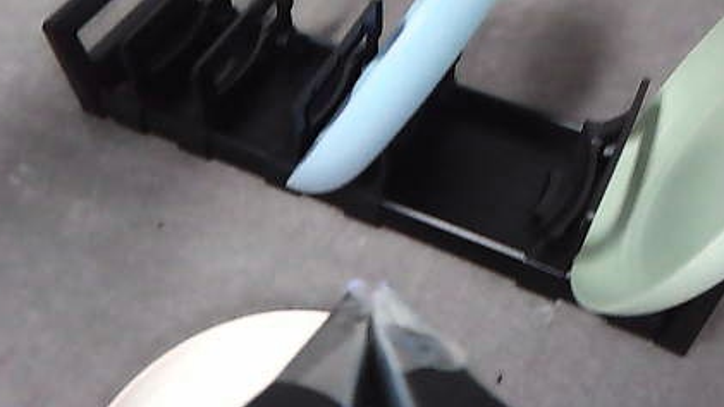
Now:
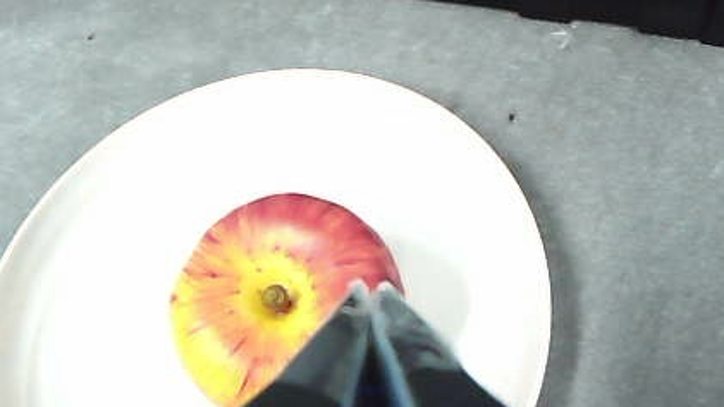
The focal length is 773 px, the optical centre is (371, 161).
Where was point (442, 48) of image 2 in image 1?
[452, 301]
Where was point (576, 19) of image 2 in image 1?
[561, 299]
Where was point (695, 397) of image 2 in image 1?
out of view
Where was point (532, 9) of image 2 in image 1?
[527, 282]
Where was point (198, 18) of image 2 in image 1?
[254, 226]
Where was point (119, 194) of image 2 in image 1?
[178, 395]
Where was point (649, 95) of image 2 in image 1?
[608, 383]
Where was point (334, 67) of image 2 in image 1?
hidden
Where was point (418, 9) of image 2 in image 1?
[437, 259]
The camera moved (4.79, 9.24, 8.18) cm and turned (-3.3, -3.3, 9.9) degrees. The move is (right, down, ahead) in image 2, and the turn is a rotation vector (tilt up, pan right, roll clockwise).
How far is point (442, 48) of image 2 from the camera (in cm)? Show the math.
Same point in image 1: (452, 301)
Lens distortion: small
With the camera's turn undone = (452, 301) rotated by (3.3, 3.3, -9.9) degrees = (515, 237)
Shift in y = 237 - 48 = 189 px
Pixels from centre = 237 - 161 = 76 px
Depth = (focal length * move down - pixels from centre * move ahead) / shift = (773 * 9.24 - 76 * 8.18) / 189 = (7142.52 - 621.68) / 189 = 6520.84 / 189 = 34.5 cm
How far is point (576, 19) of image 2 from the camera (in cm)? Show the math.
Same point in image 1: (561, 299)
Lens distortion: small
With the camera's turn undone = (561, 299) rotated by (3.3, 3.3, -9.9) degrees = (625, 217)
Shift in y = 217 - 19 = 198 px
Pixels from centre = 217 - 161 = 56 px
Depth = (focal length * move down - pixels from centre * move ahead) / shift = (773 * 9.24 - 56 * 8.18) / 198 = (7142.52 - 458.08) / 198 = 6684.44 / 198 = 33.8 cm
